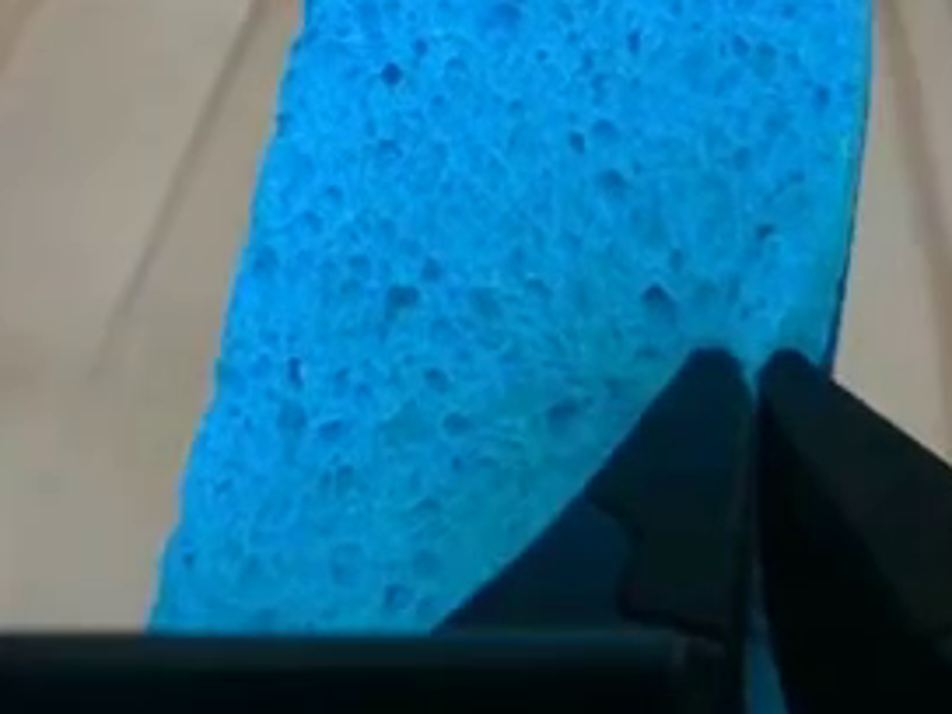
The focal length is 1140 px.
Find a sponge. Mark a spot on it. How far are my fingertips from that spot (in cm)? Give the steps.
Where the fingertips would meet: at (753, 413), depth ≈ 11.0 cm
Sponge: at (558, 201), depth ≈ 11.2 cm
Ahead = object depth − fingertip depth = 11.2 − 11.0 = 0.2 cm
Right of the fingertips ≈ -1.9 cm
Down from the fingertips ≈ -2.0 cm
Distance = √(ahead² + right² + down²) = √(0.2² + (-1.9)² + (-2.0)²) = 2.8 cm
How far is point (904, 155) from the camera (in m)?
0.30
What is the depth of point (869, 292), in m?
0.26
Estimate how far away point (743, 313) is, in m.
0.11
